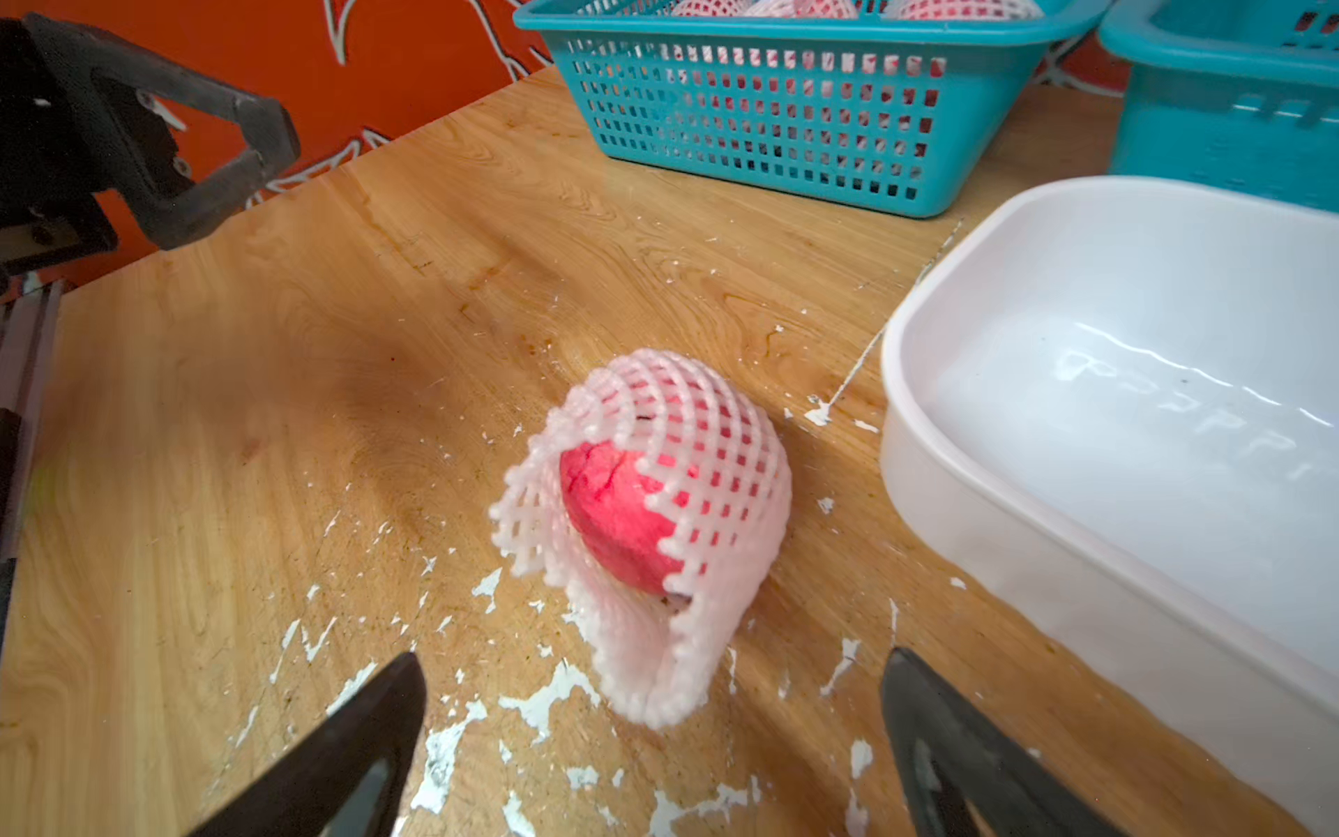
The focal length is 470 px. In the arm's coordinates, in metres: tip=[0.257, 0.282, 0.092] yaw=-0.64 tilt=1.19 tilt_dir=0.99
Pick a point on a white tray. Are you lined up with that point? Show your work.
White tray: pixel (1160, 391)
Spot straight below the gripper: (691, 742)
Gap right in the image ≈ 0.202 m
Gap up in the image ≈ 0.110 m
Image right, in the arm's axes = (cos(yaw), sin(yaw)) = (cos(-0.64), sin(-0.64)) = (0.802, -0.597)
Image up, in the arm's axes = (-sin(yaw), cos(yaw)) = (0.597, 0.802)
Move = gap right × image right + gap up × image up = 0.202 × (0.802, -0.597) + 0.110 × (0.597, 0.802) = (0.228, -0.032) m
Target = tip + move = (0.257, 0.282) + (0.228, -0.032) = (0.485, 0.250) m
Distance to move = √(0.228² + (-0.032)²) = 0.230 m
Lined up (within 0.02 m)? 0.230 ≥ 0.02, so no
